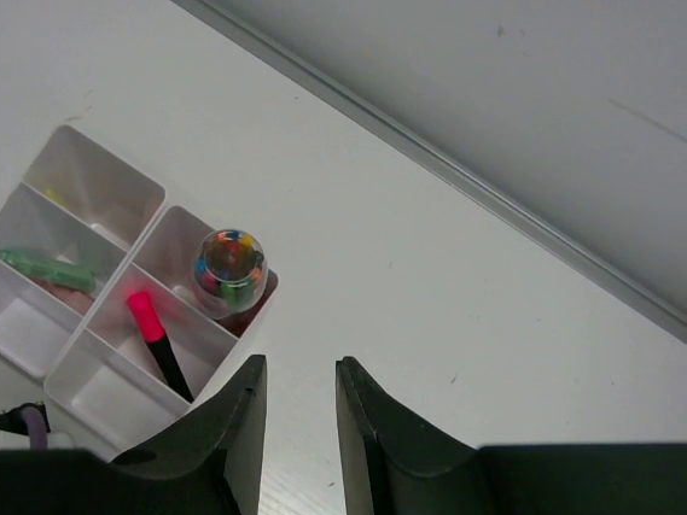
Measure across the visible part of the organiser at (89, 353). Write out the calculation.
Real span ≈ 22.2 cm
Edge pixels: (32, 379), (184, 193)
Apparent span = √((184 − 32)² + (379 − 193)²) = 240 px
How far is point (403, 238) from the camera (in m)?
0.53
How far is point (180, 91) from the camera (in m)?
0.53
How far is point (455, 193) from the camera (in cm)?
57.1
